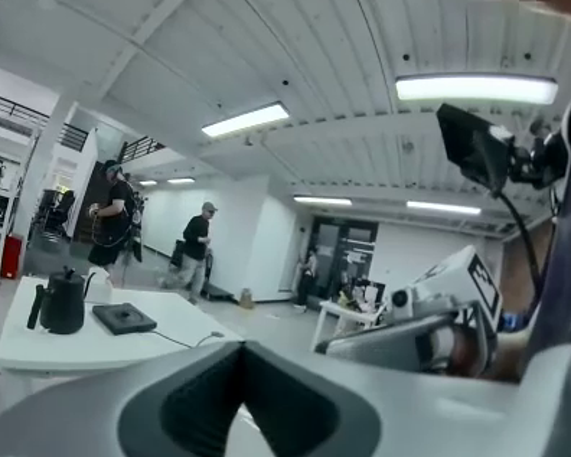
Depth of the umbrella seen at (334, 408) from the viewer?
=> I don't see any umbrella in this image.
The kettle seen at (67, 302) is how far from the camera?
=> Maybe 0.36 metres.
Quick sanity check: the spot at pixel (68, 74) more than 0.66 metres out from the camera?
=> yes
